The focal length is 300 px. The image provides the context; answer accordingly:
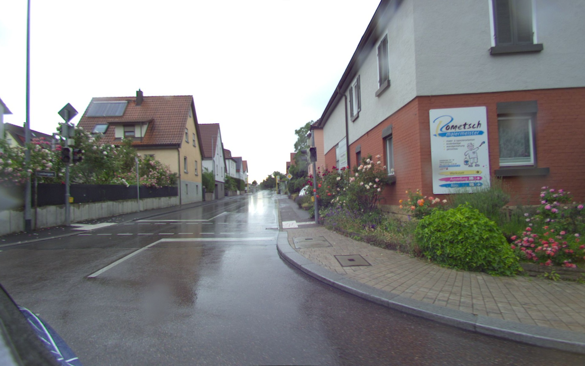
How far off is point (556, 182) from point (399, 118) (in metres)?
3.86

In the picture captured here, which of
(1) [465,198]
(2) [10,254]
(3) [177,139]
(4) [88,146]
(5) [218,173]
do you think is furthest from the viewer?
(5) [218,173]

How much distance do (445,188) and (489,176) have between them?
100cm

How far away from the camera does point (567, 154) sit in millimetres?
6996

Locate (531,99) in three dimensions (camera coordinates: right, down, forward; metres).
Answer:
(5.69, -1.86, 7.10)

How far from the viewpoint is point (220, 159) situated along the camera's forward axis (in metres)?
45.7

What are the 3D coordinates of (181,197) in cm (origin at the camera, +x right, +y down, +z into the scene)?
(-937, 134, 2675)

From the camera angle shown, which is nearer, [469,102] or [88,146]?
[469,102]

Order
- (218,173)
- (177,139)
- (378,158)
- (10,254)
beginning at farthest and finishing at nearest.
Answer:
1. (218,173)
2. (177,139)
3. (378,158)
4. (10,254)

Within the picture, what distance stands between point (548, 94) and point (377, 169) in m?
4.30

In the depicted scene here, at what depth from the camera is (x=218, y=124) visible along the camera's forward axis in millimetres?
44417

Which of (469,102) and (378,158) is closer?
(469,102)

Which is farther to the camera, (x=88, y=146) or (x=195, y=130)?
(x=195, y=130)

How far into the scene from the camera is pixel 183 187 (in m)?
27.6

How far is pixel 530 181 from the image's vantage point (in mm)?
7077

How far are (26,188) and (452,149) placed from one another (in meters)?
12.9

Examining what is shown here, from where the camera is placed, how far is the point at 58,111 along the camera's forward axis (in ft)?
39.2

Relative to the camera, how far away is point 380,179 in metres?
8.91

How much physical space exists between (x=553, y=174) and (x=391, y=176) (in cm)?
365

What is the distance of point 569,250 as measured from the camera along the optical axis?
4.85 metres

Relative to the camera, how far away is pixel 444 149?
7.24 m

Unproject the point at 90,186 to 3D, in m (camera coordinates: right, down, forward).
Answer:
(-9.02, 0.19, 13.93)

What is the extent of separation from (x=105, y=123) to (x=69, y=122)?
15.6 meters
